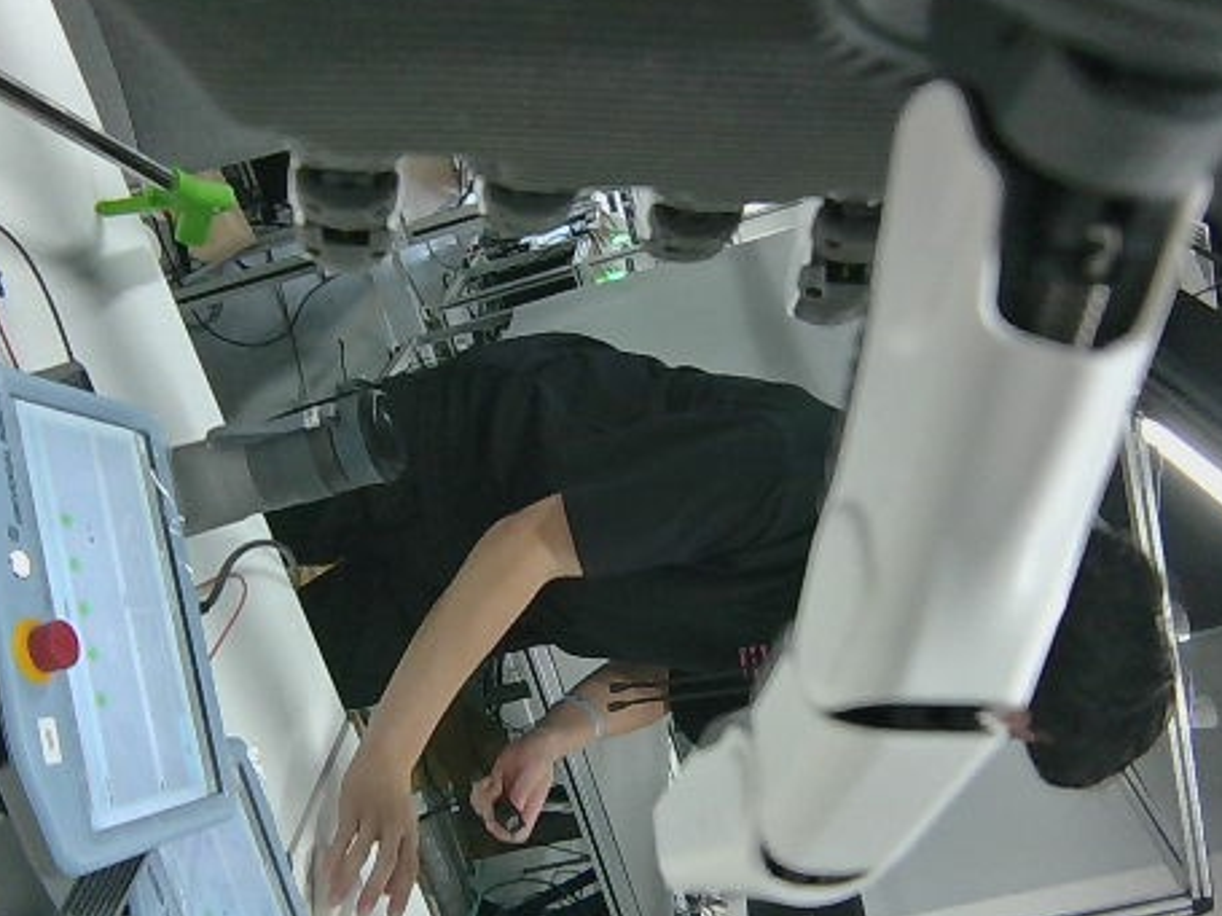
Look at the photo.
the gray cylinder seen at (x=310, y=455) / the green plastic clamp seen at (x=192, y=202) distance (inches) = 10.9
